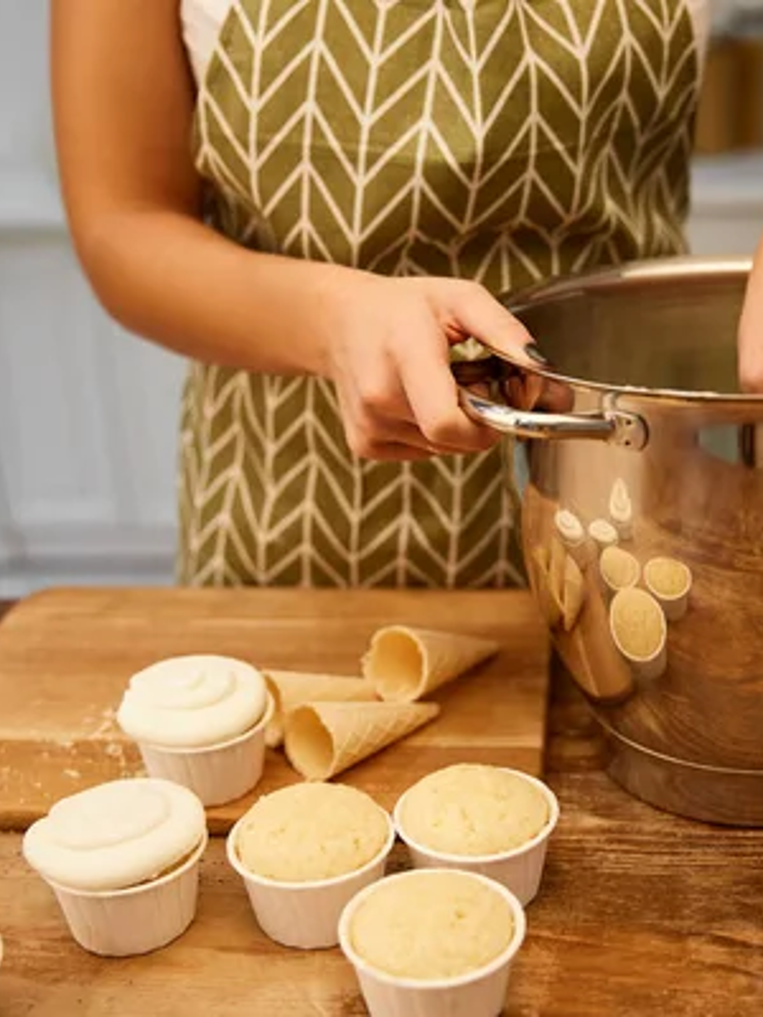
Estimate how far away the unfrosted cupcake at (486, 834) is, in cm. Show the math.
Opposite edges: (399, 797), (547, 849)
True size: about 9.4 cm
Apparent size = sqrt((547 - 399)^2 + (849 - 797)^2) = 157 px
Focal length: about 1340 px
Distance from the camera = focal length * true size / apparent size = 1340 * 9.4 / 157 = 80.2 cm
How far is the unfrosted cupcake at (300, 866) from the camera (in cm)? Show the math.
Opposite edges: (226, 844), (393, 844)
True size: about 9.8 cm
Apparent size = 393 - 226 = 167 px
Distance from the camera = focal length * true size / apparent size = 1340 * 9.8 / 167 = 78.6 cm
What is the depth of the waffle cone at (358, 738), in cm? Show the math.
Opposite edges: (285, 718), (436, 716)
True size: about 10.3 cm
Apparent size = sqrt((436 - 285)^2 + (718 - 716)^2) = 151 px
Distance from the camera = focal length * true size / apparent size = 1340 * 10.3 / 151 = 91.4 cm
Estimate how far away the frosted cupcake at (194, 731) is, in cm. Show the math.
Opposite edges: (116, 716), (272, 716)
True size: about 10.4 cm
Apparent size = 272 - 116 = 156 px
Distance from the camera = focal length * true size / apparent size = 1340 * 10.4 / 156 = 89.3 cm
